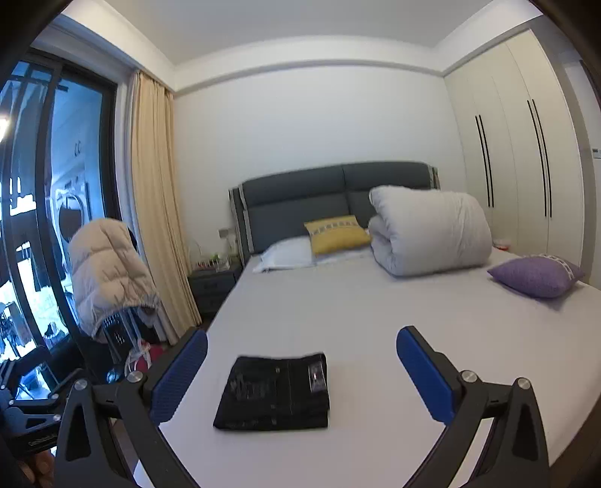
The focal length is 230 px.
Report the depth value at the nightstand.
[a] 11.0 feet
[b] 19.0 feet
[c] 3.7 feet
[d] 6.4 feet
[d]
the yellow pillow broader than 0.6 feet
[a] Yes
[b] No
[a]
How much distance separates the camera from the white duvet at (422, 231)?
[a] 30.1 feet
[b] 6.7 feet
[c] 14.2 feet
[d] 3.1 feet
[d]
